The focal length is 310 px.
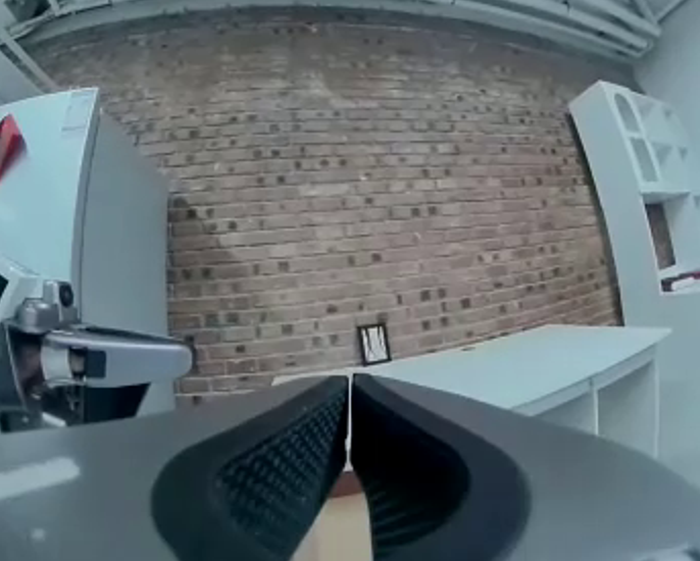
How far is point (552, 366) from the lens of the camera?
2.553ft

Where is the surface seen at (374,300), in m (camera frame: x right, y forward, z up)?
(0.096, 1.215, -0.081)

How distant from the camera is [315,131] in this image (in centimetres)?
122.4

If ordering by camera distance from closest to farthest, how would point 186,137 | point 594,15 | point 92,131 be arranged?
1. point 92,131
2. point 186,137
3. point 594,15

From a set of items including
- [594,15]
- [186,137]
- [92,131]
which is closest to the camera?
[92,131]

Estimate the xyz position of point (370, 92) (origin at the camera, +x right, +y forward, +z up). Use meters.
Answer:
(0.097, 1.280, 0.880)

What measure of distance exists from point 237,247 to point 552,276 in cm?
144.6

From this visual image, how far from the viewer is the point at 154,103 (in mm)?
1119

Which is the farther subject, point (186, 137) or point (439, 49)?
point (439, 49)

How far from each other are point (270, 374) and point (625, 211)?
1844 mm

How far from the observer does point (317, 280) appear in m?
1.19

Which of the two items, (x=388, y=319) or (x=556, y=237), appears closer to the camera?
(x=388, y=319)

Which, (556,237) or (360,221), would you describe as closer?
(360,221)

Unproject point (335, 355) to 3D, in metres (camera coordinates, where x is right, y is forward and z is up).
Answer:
(-0.054, 1.177, -0.288)

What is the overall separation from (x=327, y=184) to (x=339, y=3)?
3.694 ft

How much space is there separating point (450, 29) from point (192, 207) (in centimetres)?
173.0

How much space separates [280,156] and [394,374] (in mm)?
950

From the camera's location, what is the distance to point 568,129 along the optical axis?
4.850 ft

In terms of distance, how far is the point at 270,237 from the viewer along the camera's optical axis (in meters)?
1.17

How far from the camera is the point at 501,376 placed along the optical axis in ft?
2.65

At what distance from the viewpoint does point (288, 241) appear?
1178mm

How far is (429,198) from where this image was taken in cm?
128.6

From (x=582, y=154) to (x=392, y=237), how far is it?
1.36 metres
